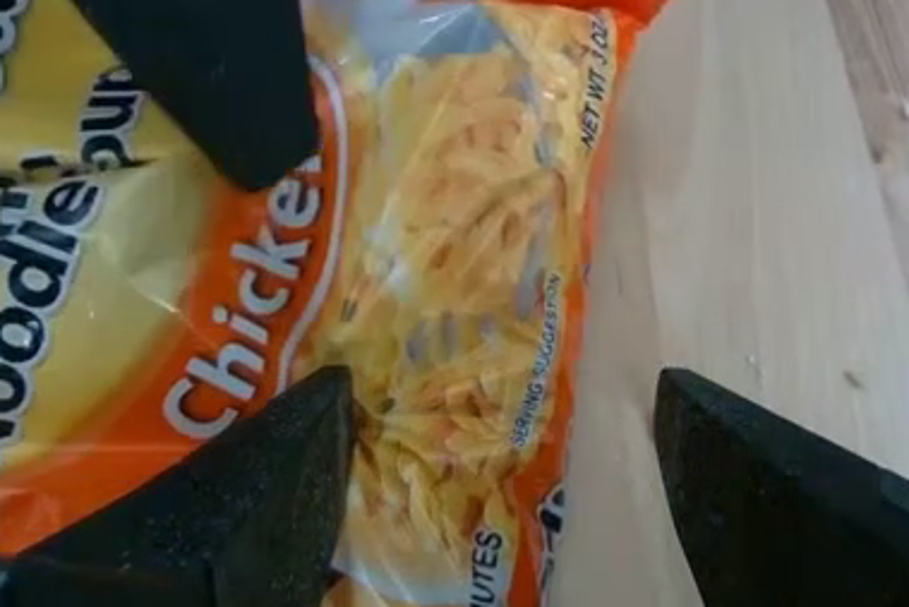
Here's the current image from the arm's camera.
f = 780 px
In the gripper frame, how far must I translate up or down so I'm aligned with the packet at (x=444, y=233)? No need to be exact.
In the gripper's frame, the packet at (x=444, y=233) sits relative to its pointing line, up or down, at 2 cm up.
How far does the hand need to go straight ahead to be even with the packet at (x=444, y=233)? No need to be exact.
Looking down the gripper's axis, the fingertips are behind the packet at (x=444, y=233) by 2 cm.
